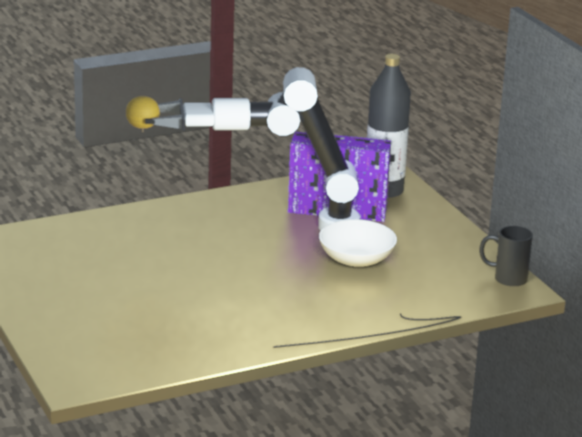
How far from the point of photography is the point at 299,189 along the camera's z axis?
3.669 m

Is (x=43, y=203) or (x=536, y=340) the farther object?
(x=43, y=203)

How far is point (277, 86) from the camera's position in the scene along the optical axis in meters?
6.525

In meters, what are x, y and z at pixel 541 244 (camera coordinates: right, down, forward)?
(0.573, 0.059, 3.978)

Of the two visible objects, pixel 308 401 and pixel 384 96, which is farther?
pixel 308 401

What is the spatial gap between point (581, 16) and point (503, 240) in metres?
3.546

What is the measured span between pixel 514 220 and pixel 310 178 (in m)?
0.644

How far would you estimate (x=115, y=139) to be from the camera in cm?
602.1

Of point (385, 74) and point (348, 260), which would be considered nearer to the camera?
point (348, 260)

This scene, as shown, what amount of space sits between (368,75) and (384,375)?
7.057 feet

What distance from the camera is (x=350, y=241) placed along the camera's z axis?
356.7 centimetres

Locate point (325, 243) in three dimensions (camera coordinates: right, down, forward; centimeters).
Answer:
(6.9, 5.1, 352.4)

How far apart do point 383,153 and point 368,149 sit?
1.24 inches

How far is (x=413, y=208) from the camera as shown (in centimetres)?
373.5

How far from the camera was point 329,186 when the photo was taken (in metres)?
3.554

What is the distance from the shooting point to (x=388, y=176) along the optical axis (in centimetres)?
368.1

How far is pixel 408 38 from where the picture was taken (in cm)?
701.9
